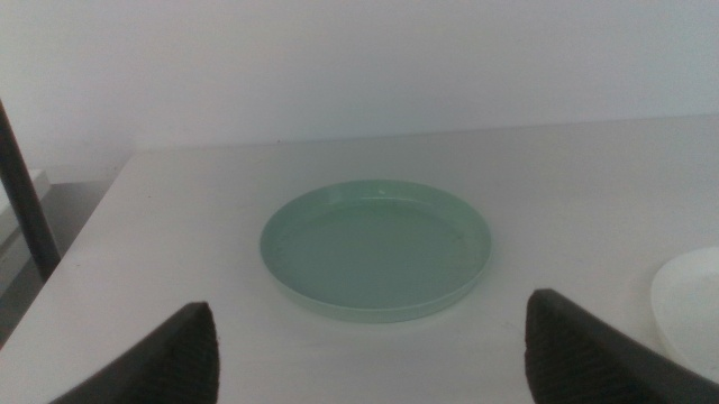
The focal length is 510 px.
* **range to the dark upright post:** 397 millimeters
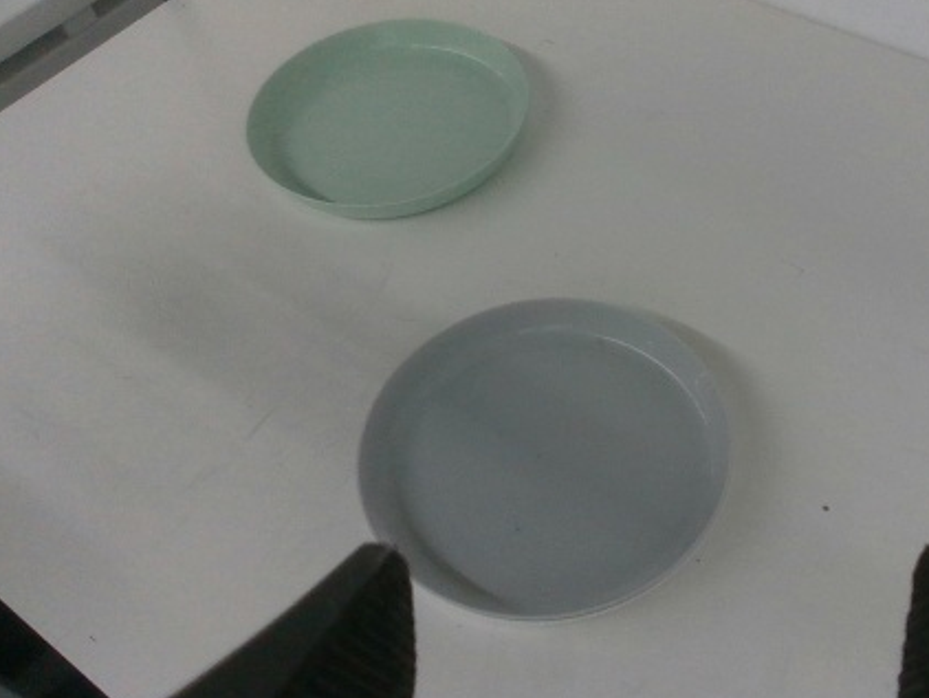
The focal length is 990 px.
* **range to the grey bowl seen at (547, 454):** 504 millimeters
